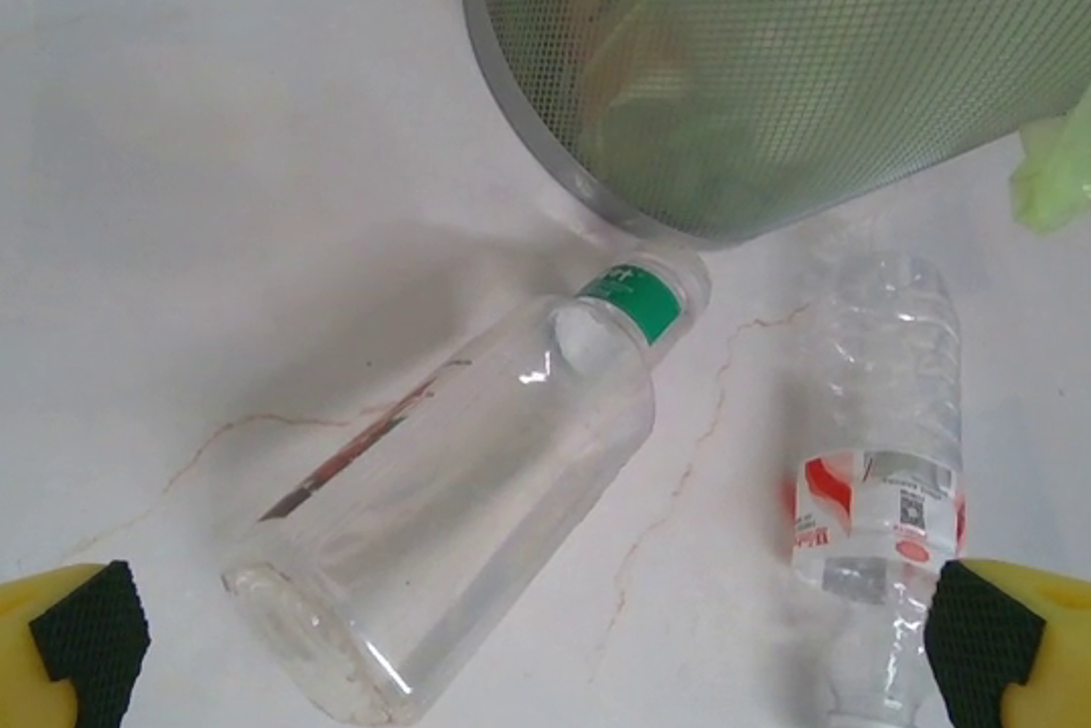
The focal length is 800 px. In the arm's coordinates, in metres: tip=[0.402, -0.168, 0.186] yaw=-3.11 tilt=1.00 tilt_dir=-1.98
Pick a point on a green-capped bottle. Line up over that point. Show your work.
Green-capped bottle: at (455, 499)
Spot straight below the gripper: (205, 637)
Offset right in the picture ≈ 0.045 m
Offset up in the picture ≈ 0.033 m
Picture right, in the arm's axes = (cos(yaw), sin(yaw)) = (cos(-3.11), sin(-3.11)) = (-1.000, -0.032)
Picture up, in the arm's axes = (-sin(yaw), cos(yaw)) = (0.032, -1.000)
Move = offset right * picture right + offset up * picture up = 0.045 * (-1.000, -0.032) + 0.033 * (0.032, -1.000) = (-0.044, -0.034) m
New position = tip + move = (0.402, -0.168) + (-0.044, -0.034) = (0.358, -0.202) m
Distance to move = sqrt((-0.044)^2 + (-0.034)^2) = 0.056 m
Lined up before the move (within 0.02 m)? 0.056 >= 0.02, so no
